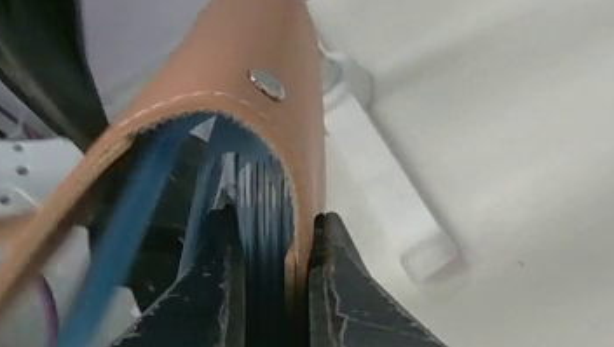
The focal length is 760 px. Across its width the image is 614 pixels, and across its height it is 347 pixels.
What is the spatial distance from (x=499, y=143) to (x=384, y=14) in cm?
17.2

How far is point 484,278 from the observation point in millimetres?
413

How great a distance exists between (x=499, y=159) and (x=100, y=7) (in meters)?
0.41

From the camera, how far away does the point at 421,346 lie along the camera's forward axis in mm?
83

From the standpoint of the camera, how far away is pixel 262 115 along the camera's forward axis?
0.394 ft

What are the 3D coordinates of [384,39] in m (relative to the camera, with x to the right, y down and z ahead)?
(0.058, -0.101, 0.563)

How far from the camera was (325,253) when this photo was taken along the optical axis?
0.12m

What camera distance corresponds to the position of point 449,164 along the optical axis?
46.6 cm

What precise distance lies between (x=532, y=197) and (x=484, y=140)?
2.17 inches

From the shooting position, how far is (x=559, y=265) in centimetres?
39.3

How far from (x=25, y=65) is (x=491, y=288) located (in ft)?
0.99

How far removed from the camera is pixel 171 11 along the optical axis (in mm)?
697

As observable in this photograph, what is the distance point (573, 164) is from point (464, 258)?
79 mm

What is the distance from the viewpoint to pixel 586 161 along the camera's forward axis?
1.363ft

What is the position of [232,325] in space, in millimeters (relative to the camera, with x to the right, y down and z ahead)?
(-9, 18, 91)

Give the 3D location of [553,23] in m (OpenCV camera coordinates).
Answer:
(0.157, -0.096, 0.479)

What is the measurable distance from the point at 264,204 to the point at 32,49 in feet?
0.27

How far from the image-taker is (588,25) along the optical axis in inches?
18.26
